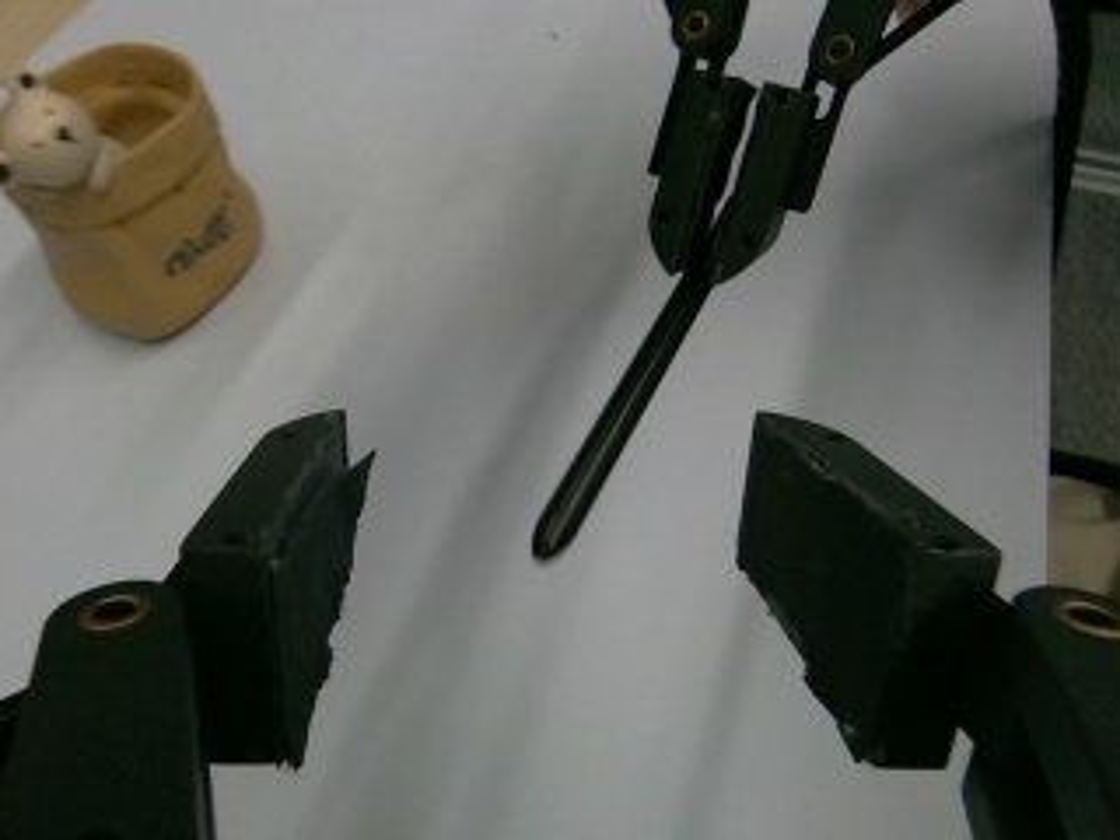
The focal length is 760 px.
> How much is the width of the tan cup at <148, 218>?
0.07 m
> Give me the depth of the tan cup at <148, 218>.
Estimated at 0.26 m.
